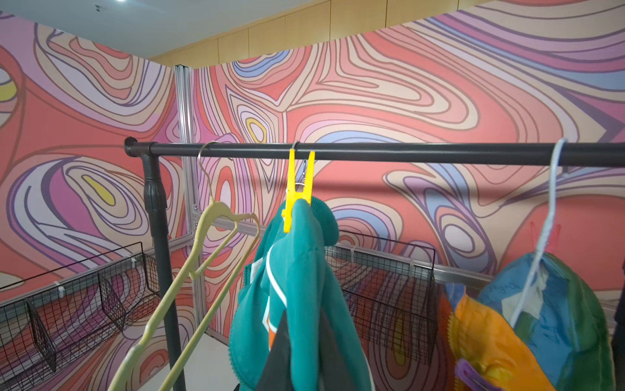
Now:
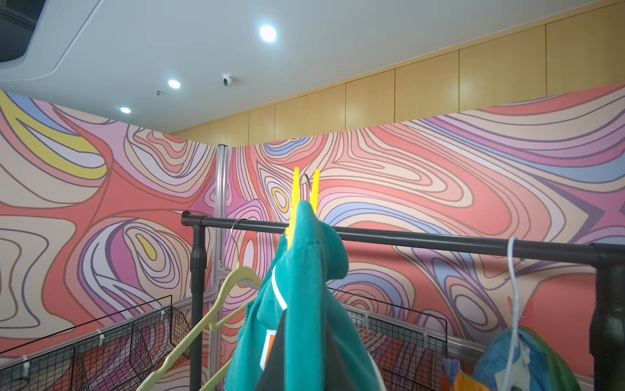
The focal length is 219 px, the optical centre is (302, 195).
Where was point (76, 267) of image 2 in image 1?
[6, 215]
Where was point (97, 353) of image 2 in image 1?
[61, 305]
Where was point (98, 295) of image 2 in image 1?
[45, 245]
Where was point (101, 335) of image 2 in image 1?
[59, 287]
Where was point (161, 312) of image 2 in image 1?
[131, 259]
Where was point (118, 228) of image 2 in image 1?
[55, 167]
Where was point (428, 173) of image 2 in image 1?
[429, 90]
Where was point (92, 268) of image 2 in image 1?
[29, 216]
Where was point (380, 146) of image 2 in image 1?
[375, 58]
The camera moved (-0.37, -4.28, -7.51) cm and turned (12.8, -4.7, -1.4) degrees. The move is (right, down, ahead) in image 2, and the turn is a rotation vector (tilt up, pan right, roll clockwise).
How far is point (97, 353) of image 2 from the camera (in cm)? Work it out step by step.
Same point in image 1: (61, 305)
Lens distortion: small, but non-square pixels can throw off triangulation
Estimated depth ≈ 58.9 cm
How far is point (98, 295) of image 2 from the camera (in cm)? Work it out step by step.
Same point in image 1: (45, 245)
Lens distortion: small, but non-square pixels can throw off triangulation
Estimated depth ≈ 60.1 cm
